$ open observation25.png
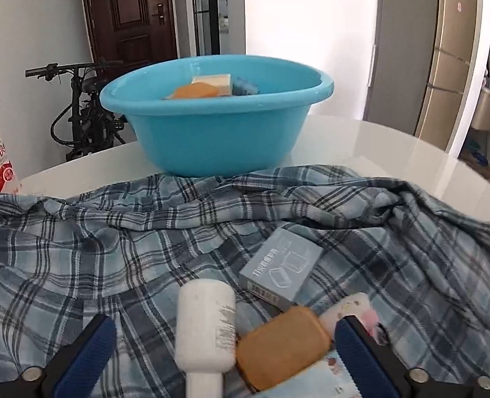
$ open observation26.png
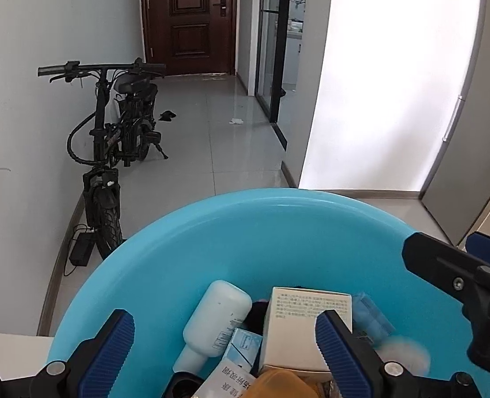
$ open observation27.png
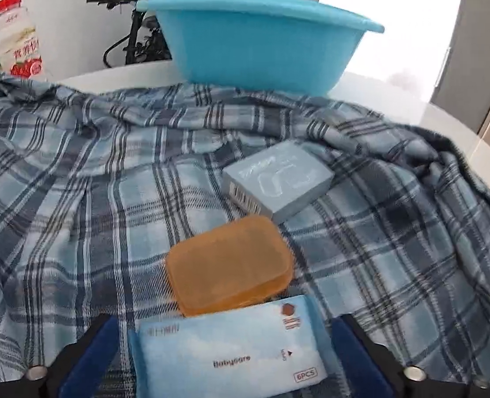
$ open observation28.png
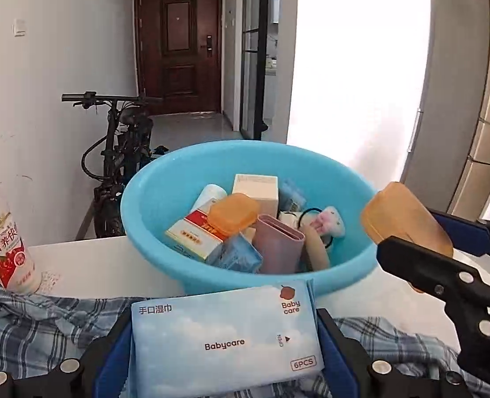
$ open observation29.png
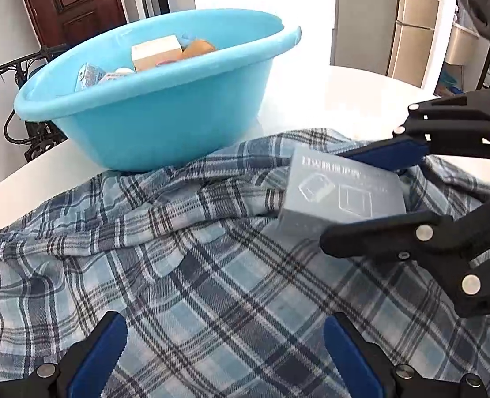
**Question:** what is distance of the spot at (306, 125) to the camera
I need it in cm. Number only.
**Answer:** 30.1

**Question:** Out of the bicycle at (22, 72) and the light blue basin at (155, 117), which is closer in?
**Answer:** light blue basin

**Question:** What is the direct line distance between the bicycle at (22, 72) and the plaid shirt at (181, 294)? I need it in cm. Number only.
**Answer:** 121.1

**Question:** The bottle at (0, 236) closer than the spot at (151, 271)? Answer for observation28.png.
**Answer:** yes

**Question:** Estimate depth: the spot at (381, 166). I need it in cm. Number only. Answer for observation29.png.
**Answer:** 14.0

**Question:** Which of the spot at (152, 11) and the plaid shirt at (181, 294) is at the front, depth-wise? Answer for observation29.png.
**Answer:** plaid shirt at (181, 294)

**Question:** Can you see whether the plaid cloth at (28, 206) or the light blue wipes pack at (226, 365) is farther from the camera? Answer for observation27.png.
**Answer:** plaid cloth

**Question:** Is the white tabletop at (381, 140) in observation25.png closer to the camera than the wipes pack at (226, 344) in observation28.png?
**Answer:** no

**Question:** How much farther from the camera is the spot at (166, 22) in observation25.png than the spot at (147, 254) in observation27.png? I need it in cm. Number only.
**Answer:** 300.5

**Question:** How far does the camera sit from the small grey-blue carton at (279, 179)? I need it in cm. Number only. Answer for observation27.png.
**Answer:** 16.9

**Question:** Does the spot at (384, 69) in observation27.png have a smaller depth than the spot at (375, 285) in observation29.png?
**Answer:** no

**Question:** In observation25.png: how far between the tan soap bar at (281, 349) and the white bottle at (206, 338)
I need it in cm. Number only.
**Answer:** 4.9

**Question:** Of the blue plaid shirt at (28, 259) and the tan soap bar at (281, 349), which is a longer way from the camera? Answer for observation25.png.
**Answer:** blue plaid shirt

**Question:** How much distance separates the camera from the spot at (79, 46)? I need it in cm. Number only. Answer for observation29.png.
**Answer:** 28.3

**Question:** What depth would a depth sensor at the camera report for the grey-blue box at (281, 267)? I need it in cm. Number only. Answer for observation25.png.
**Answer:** 20.6

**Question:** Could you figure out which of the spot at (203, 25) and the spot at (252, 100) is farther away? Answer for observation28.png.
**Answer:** spot at (203, 25)

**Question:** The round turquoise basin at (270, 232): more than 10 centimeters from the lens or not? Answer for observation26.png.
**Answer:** yes

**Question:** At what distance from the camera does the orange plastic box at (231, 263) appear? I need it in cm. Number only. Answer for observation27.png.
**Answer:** 12.2

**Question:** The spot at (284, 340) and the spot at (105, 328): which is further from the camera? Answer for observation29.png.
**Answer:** spot at (284, 340)

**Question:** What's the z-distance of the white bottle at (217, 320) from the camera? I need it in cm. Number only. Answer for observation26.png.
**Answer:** 19.2

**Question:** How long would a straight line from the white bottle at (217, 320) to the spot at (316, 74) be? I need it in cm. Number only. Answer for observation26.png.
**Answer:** 120.8

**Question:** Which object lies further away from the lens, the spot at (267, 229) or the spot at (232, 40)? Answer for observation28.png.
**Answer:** spot at (232, 40)

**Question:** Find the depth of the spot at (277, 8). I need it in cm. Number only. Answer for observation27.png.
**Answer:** 17.5

